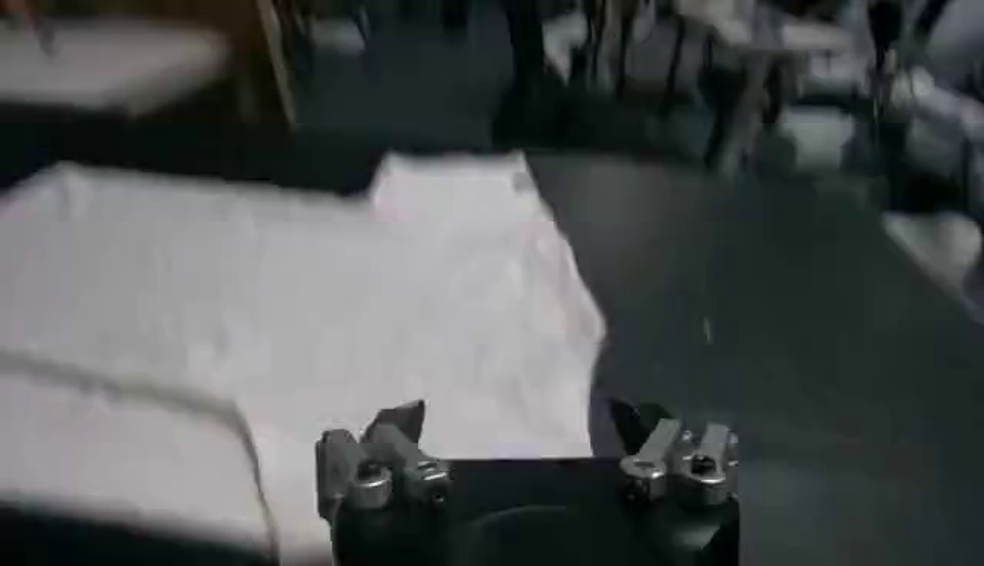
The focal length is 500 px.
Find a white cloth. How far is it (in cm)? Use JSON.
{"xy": [309, 309], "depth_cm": 41.9}
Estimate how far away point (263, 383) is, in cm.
35.4
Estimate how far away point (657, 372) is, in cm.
38.4
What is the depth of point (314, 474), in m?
0.302
